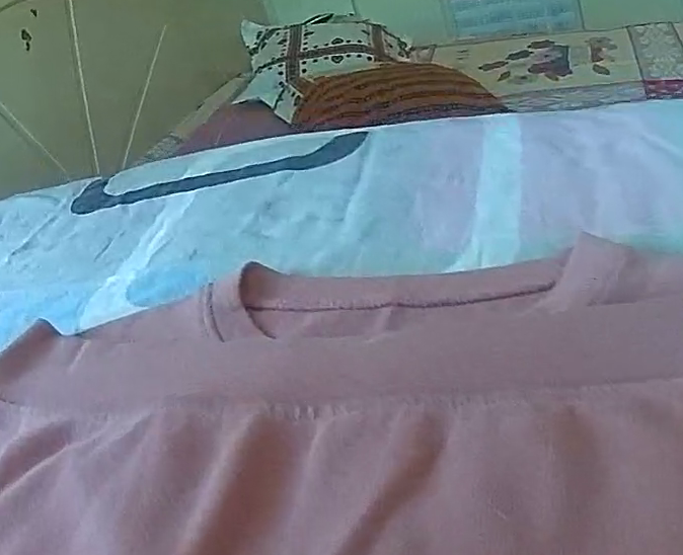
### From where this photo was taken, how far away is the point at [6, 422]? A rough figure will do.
The camera is 14 in from the point at [6, 422].

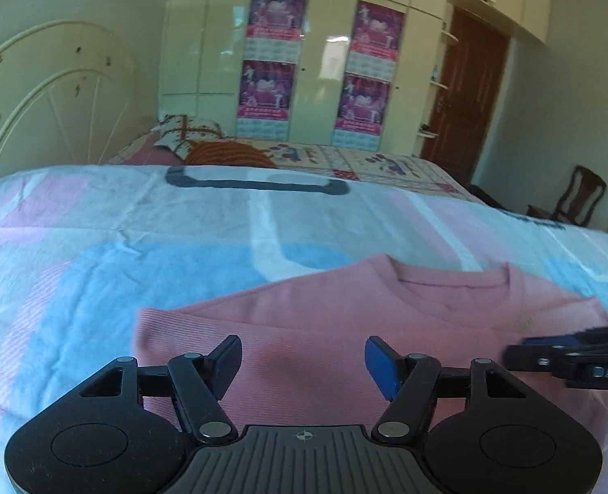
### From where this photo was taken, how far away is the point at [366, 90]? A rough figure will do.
The camera is 83 in from the point at [366, 90].

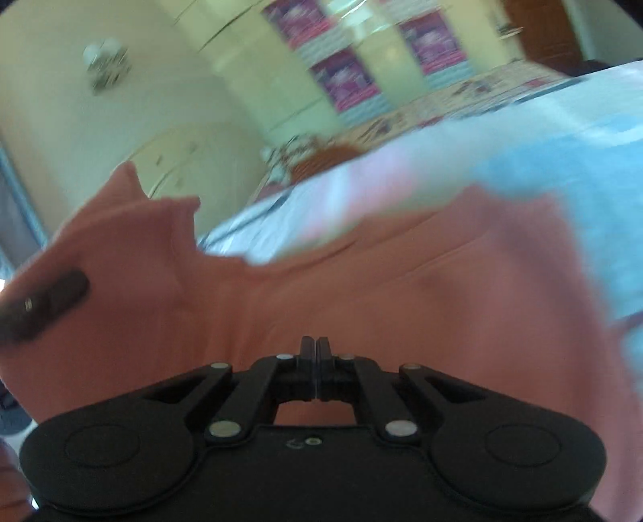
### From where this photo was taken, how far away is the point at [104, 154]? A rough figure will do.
The camera is 41 in from the point at [104, 154].

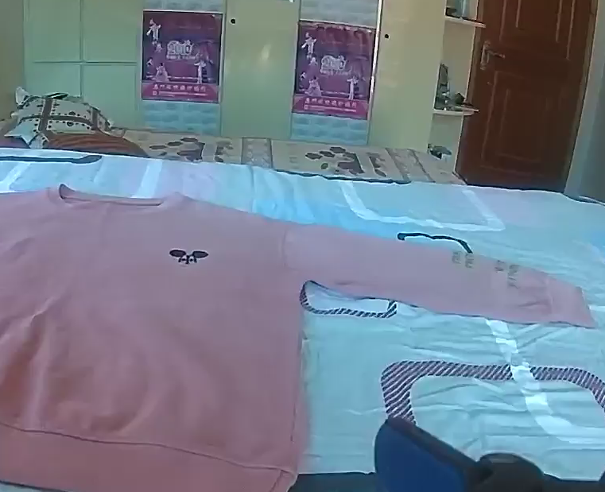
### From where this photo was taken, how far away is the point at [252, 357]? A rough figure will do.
The camera is 20 in from the point at [252, 357].

